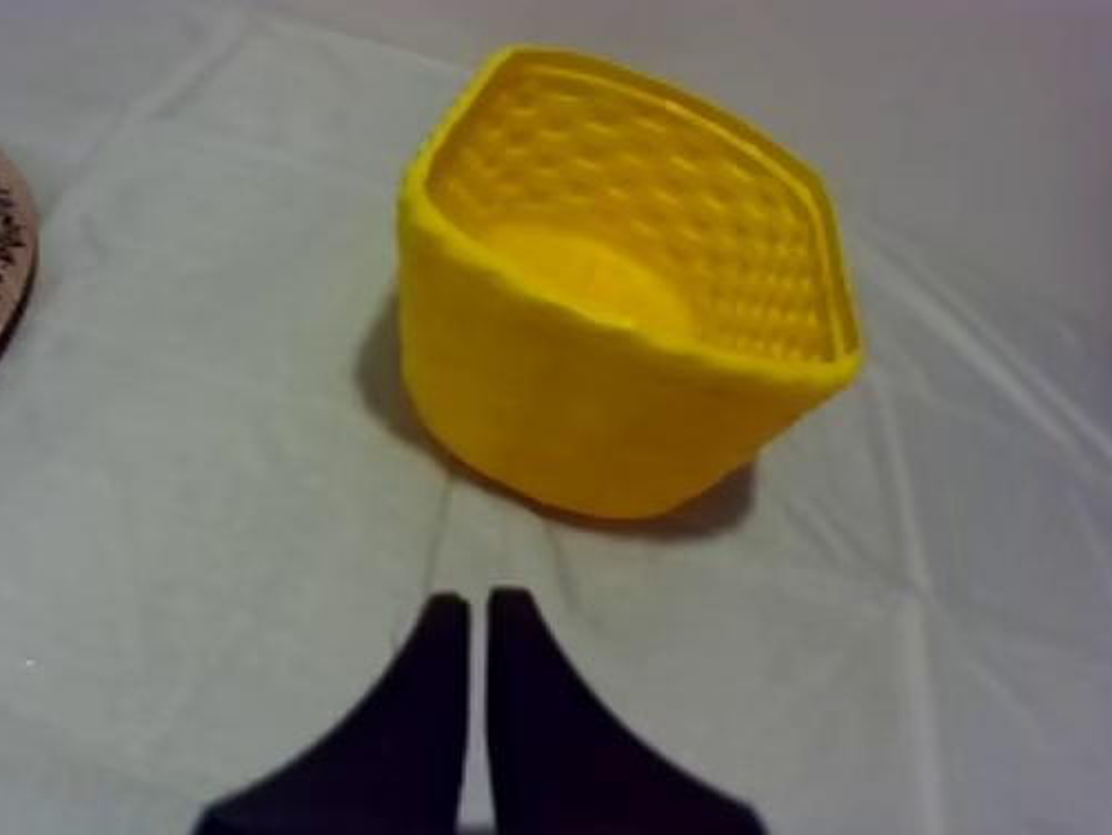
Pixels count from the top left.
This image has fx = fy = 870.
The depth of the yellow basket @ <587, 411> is 291 millimetres.
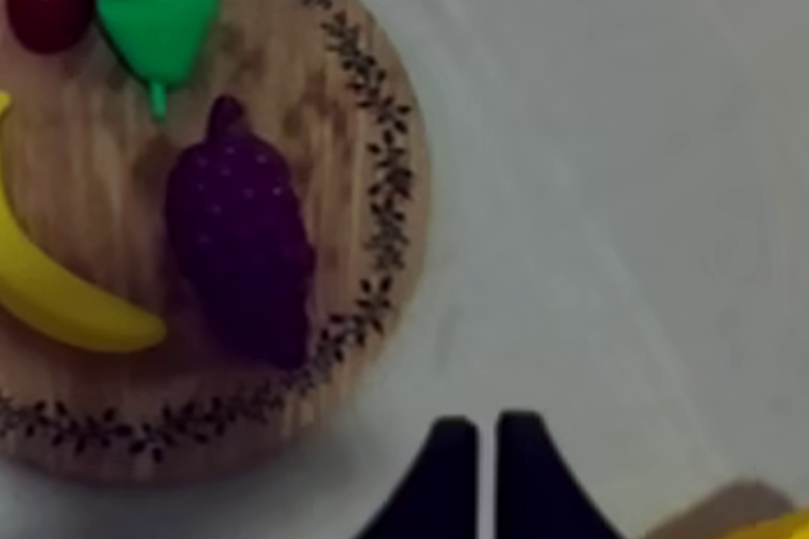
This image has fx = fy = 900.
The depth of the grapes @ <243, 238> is 379 millimetres.
